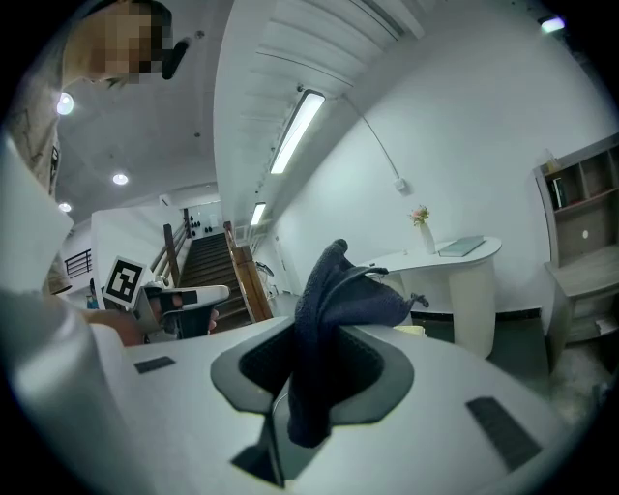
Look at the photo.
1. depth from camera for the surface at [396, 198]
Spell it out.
Forty-seven inches.
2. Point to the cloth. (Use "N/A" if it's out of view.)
[334, 299]
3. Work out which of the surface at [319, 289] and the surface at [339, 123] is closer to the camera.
The surface at [319, 289].
